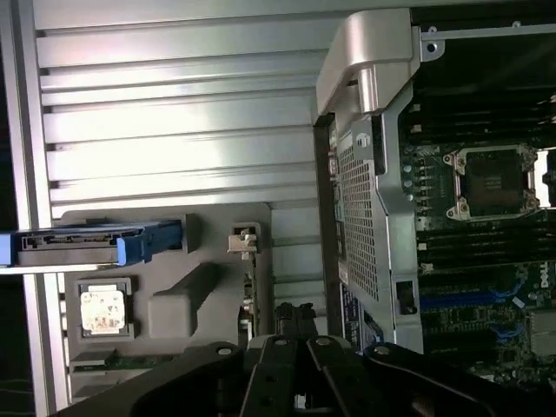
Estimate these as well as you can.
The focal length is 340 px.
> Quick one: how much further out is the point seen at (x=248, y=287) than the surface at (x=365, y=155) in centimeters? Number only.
7.8
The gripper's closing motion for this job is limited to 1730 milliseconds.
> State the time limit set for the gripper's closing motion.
The gripper's closing motion is limited to 1730 milliseconds.
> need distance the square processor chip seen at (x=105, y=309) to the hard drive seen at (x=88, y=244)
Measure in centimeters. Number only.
16.7
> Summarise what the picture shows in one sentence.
A black gripper hangs over a ridged metal surface holding a grey tray of computer parts, next to an open computer chassis with its motherboard exposed.
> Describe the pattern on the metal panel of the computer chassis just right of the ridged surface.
The panel is covered in a grid of small perforated holes.
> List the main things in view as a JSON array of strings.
["ridged metal table surface", "grey tray with recesses", "blue-framed drive caddy", "square processor chip", "open computer chassis", "motherboard", "CPU socket", "black gripper"]
